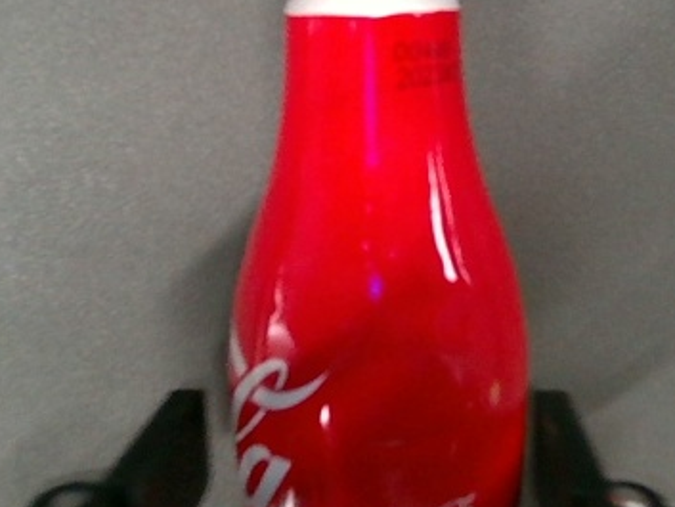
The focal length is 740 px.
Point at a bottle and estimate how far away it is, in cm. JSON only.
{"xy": [375, 280], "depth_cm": 10.7}
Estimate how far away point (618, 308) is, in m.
0.157
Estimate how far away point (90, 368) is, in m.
0.150
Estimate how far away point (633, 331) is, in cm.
15.9
